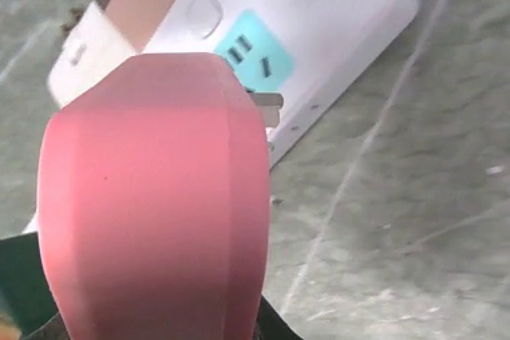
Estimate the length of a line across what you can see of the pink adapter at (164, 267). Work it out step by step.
Actual size ≈ 3.3 cm
Opposite edges: (44, 267), (265, 267)
Apparent size = 265 - 44 = 221 px
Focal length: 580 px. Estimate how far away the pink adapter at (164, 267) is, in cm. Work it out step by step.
Distance = focal length × actual size / apparent size = 580 × 3.3 / 221 = 8.7 cm
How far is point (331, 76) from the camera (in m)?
0.223
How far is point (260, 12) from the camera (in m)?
0.231
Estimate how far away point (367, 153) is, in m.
0.247
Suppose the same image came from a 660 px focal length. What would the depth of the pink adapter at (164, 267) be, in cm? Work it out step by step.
Distance = focal length × actual size / apparent size = 660 × 3.3 / 221 = 9.9 cm
